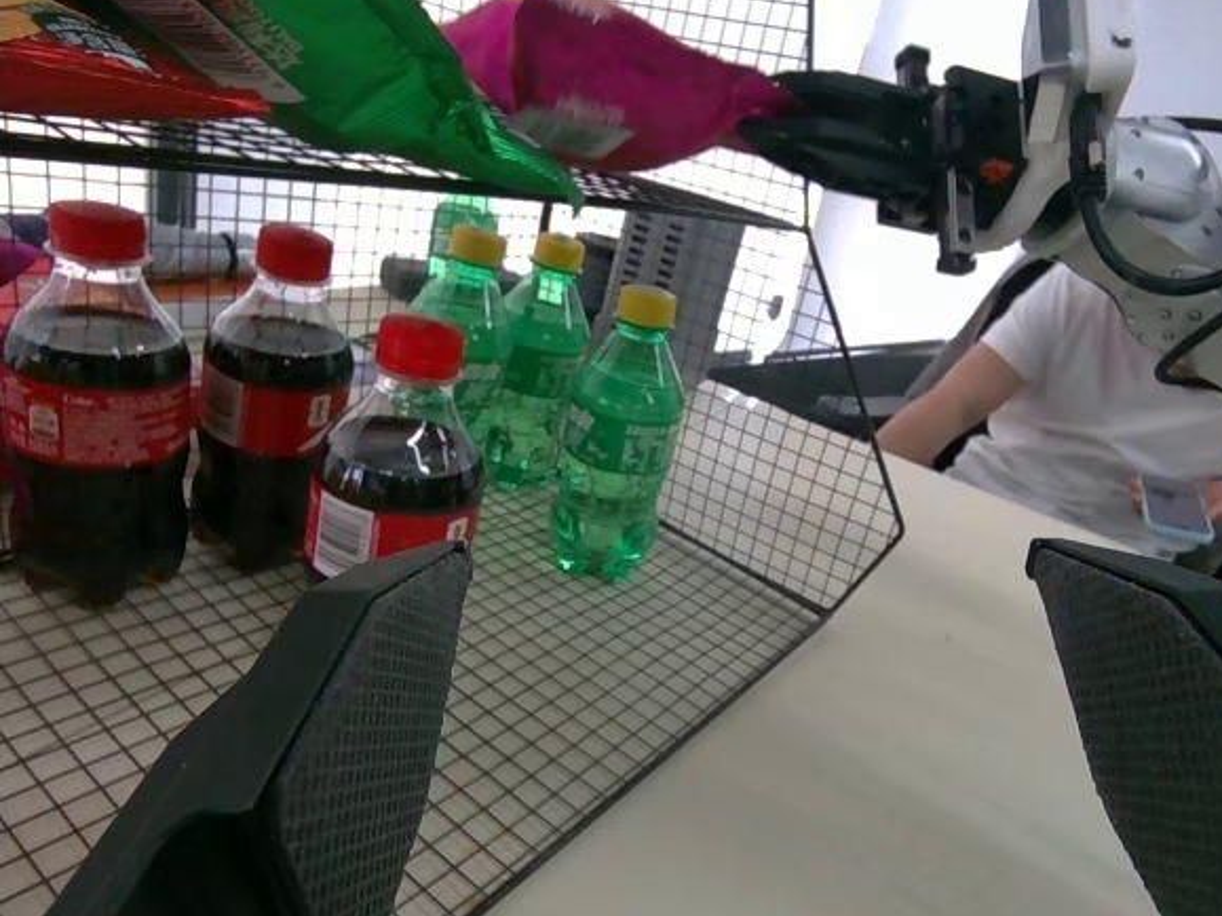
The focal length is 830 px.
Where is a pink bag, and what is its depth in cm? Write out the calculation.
Position in the image: (598, 85)
Edges: (461, 19), (722, 145)
Span in the image = sqrt((722 - 461)^2 + (145 - 19)^2) = 290 px
Physical span: about 10.7 cm
Depth = focal length * physical span / span in the image = 830 * 10.7 / 290 = 30.6 cm
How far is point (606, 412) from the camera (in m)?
0.408
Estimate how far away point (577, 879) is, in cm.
27.7
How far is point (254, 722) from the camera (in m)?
0.062
